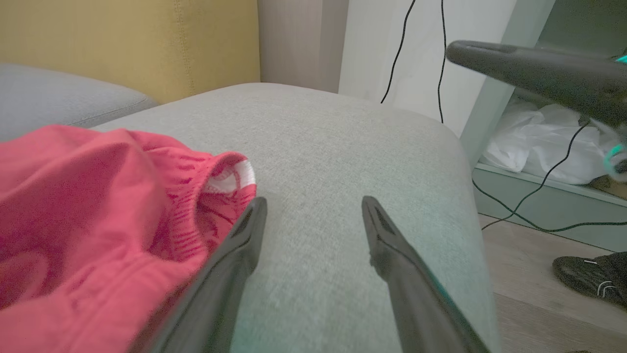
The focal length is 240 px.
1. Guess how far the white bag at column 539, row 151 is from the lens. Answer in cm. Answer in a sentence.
The white bag at column 539, row 151 is at a depth of 59.6cm.
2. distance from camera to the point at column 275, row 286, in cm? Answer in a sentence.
The point at column 275, row 286 has a depth from the camera of 13.5cm.
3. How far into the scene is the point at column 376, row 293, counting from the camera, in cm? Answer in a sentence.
The scene depth at the point at column 376, row 293 is 14.3cm.
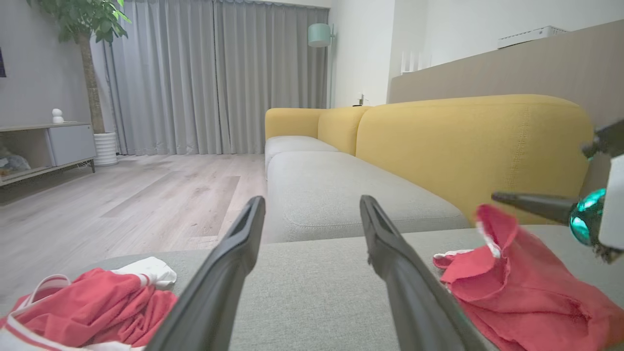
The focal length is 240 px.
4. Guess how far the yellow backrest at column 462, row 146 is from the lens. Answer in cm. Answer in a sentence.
The yellow backrest at column 462, row 146 is at a depth of 76.5cm.
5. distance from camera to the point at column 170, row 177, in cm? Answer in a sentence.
The point at column 170, row 177 has a depth from the camera of 223.7cm.
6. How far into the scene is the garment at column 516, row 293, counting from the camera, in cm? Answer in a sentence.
The scene depth at the garment at column 516, row 293 is 23.5cm.
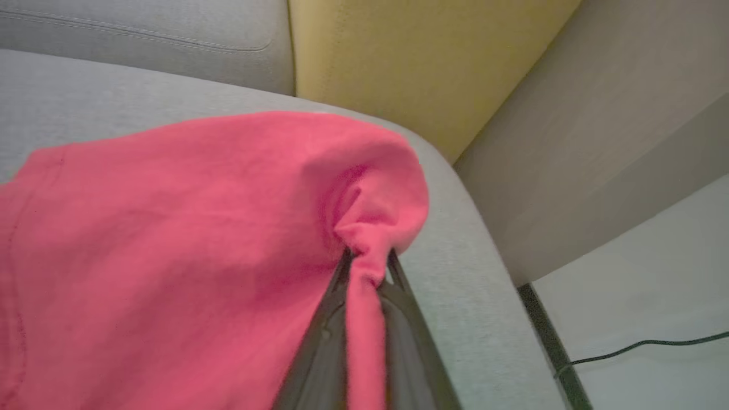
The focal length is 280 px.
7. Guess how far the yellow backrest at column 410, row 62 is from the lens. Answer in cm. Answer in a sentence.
The yellow backrest at column 410, row 62 is at a depth of 33.9cm.
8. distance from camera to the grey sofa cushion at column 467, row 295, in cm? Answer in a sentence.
The grey sofa cushion at column 467, row 295 has a depth from the camera of 20.4cm.
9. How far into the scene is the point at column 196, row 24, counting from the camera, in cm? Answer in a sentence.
The scene depth at the point at column 196, row 24 is 34.0cm.
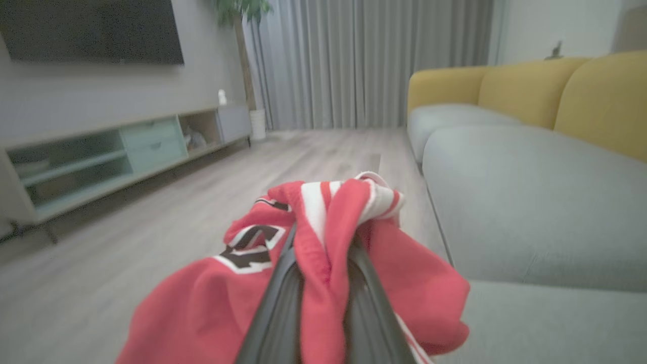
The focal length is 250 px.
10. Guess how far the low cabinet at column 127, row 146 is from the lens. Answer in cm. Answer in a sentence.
The low cabinet at column 127, row 146 is at a depth of 150.3cm.
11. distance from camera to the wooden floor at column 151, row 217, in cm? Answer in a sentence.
The wooden floor at column 151, row 217 has a depth from the camera of 138.8cm.
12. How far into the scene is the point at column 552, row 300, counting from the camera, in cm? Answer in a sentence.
The scene depth at the point at column 552, row 300 is 26.6cm.
